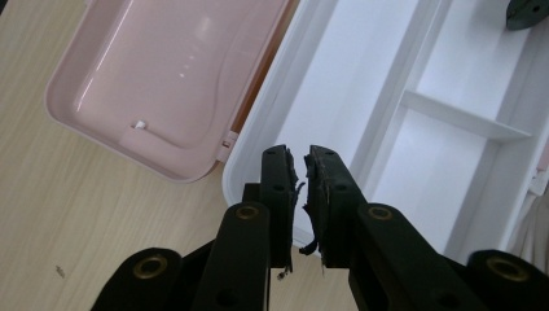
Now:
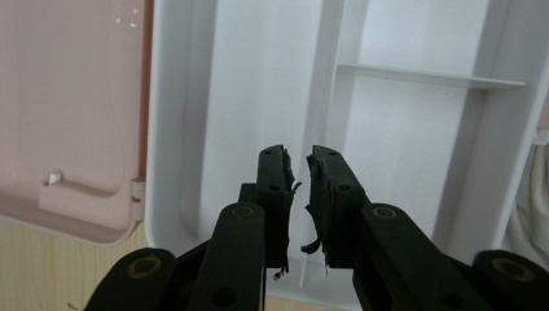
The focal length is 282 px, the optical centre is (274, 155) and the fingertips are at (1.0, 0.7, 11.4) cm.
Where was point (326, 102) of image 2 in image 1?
[385, 118]
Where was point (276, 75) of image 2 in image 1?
[352, 90]
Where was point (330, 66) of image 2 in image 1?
[396, 88]
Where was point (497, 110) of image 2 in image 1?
[509, 154]
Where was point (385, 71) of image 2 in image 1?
[433, 105]
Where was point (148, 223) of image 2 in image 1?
[227, 170]
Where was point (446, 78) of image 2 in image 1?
[476, 118]
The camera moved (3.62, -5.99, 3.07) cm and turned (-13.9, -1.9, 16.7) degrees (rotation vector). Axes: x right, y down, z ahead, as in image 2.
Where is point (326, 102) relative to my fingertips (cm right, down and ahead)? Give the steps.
In image 1: (385, 118)
Lens distortion: small
Corrected for the turn = (385, 118) rotated by (13.9, 1.9, -16.7) degrees = (378, 9)
Parallax in y = 9 − 102 = -93 px
Pixels from centre = 9 − 155 = -146 px
Depth = (focal length × move down − pixels from centre × move ahead) / parallax = (282 × (-5.99) − (-146) × 3.07) / (-93) = (-1689.18 − (-448.22)) / (-93) = -1240.96 / (-93) = 13.3 cm
Right of the camera = (x − centre x) × depth / focal length = (326 − 274) × 13.3 / 282 = 2.5 cm
Down from the camera = (y − centre y) × depth / focal length = (102 − 155) × 13.3 / 282 = -2.5 cm
From the fingertips = (right, down, depth) − fingertips = (2.5, -2.5, 13.3) − (1.0, 0.7, 11.4) = (1.5, -3.2, 1.9) cm
If I closed now, would that point be between the fingertips? no
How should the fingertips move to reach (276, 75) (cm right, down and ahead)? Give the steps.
In image 1: (352, 90)
Lens distortion: small
Corrected for the turn = (352, 90) rotated by (13.9, 1.9, -16.7) degrees = (335, -12)
Parallax in y = -12 − 75 = -87 px
Pixels from centre = -12 − 155 = -167 px
Depth = (focal length × move down − pixels from centre × move ahead) / parallax = (282 × (-5.99) − (-167) × 3.07) / (-87) = (-1689.18 − (-512.69)) / (-87) = -1176.49 / (-87) = 13.5 cm
Right of the camera = (x − centre x) × depth / focal length = (276 − 274) × 13.5 / 282 = 0.1 cm
Down from the camera = (y − centre y) × depth / focal length = (75 − 155) × 13.5 / 282 = -3.8 cm
From the fingertips = (right, down, depth) − fingertips = (0.1, -3.8, 13.5) − (1.0, 0.7, 11.4) = (-0.9, -4.5, 2.1) cm
If I closed now, would that point be between the fingertips? no
